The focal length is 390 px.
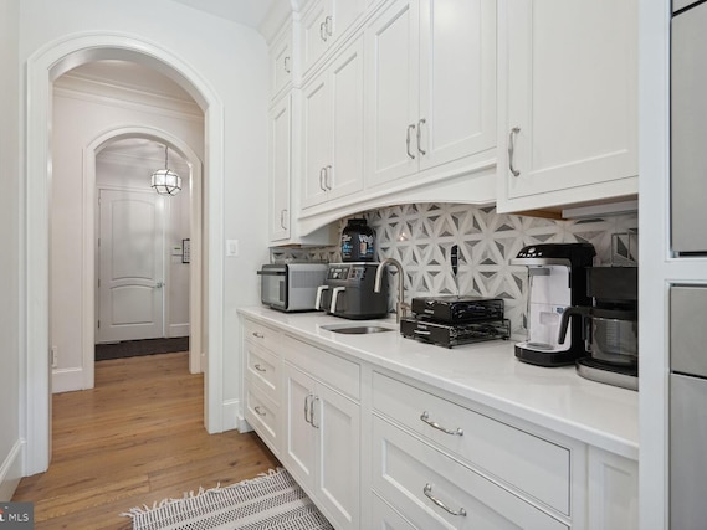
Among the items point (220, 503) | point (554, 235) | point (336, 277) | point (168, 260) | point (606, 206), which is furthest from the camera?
point (168, 260)

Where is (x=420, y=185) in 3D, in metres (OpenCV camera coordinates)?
(0.26, -0.31, 1.54)

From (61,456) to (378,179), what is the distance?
2440 mm

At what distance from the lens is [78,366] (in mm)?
3545

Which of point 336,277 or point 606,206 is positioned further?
point 336,277

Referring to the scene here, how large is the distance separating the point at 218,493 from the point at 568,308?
1.81 metres

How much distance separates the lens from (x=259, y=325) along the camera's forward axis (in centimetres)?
235

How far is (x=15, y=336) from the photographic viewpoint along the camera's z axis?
6.73 feet

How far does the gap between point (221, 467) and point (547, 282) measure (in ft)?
6.46

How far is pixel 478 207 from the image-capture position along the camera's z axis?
168 cm

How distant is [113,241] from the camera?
596 centimetres

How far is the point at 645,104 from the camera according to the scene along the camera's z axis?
605 millimetres

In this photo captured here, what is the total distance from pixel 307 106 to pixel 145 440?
234 centimetres

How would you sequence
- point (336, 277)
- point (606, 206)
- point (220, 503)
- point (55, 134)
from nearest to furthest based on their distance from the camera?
1. point (606, 206)
2. point (220, 503)
3. point (336, 277)
4. point (55, 134)

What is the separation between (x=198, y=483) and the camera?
2019mm

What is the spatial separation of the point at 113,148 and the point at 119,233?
1272mm

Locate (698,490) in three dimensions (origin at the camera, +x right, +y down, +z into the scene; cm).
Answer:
(48, 31, 56)

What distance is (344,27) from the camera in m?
1.98

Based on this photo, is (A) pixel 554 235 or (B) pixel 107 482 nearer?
(A) pixel 554 235

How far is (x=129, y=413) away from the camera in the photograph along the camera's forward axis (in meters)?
2.95

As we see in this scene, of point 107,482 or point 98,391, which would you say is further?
point 98,391

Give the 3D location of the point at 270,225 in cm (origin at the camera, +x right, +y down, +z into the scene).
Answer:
(-60, -29, 284)

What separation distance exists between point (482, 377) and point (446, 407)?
119 mm
